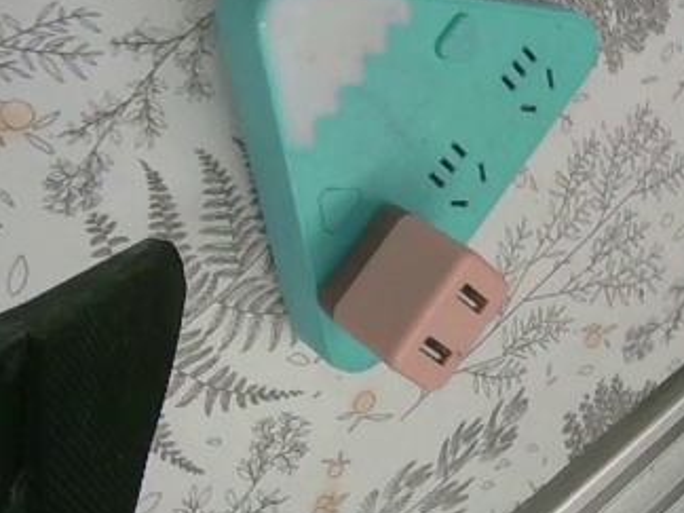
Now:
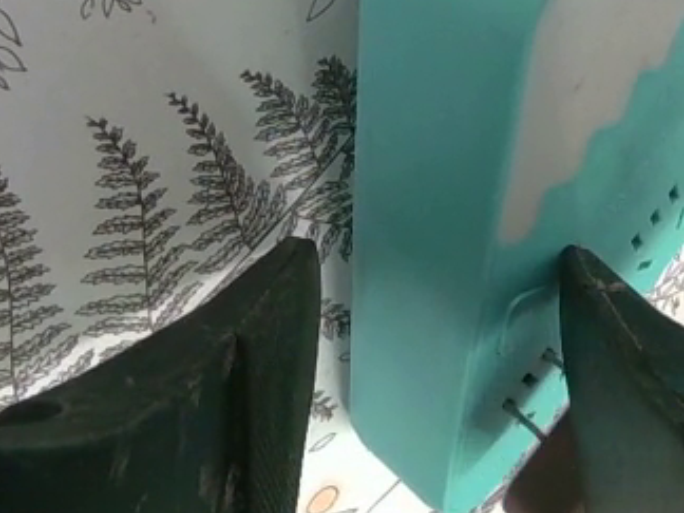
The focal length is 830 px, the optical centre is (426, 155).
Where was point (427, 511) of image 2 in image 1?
[451, 432]
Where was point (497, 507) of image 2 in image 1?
[515, 444]
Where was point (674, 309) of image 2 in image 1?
[641, 296]
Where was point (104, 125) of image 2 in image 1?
[203, 151]
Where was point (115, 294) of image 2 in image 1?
[217, 240]
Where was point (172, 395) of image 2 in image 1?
on the gripper
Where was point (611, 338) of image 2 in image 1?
on the gripper
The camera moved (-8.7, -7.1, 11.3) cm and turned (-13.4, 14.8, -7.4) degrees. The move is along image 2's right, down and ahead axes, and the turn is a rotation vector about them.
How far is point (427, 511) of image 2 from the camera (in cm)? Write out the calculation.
In image 1: (451, 432)
Lens distortion: small
Without the rotation = (451, 432) rotated by (13.4, -14.8, 7.4) degrees = (214, 220)
Shift in y = 220 - 511 = -291 px
Pixels from centre = 220 - 155 = 65 px
Depth = (focal length * move down - pixels from centre * move ahead) / shift = (830 * (-7.1) - 65 * 11.3) / (-291) = (-5893 - 734.5) / (-291) = -6627.5 / (-291) = 22.8 cm
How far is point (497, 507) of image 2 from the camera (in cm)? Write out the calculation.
In image 1: (515, 444)
Lens distortion: small
Without the rotation = (515, 444) rotated by (13.4, -14.8, 7.4) degrees = (276, 236)
Shift in y = 236 - 507 = -271 px
Pixels from centre = 236 - 155 = 81 px
Depth = (focal length * move down - pixels from centre * move ahead) / shift = (830 * (-7.1) - 81 * 11.3) / (-271) = (-5893 - 915.3) / (-271) = -6808.3 / (-271) = 25.1 cm
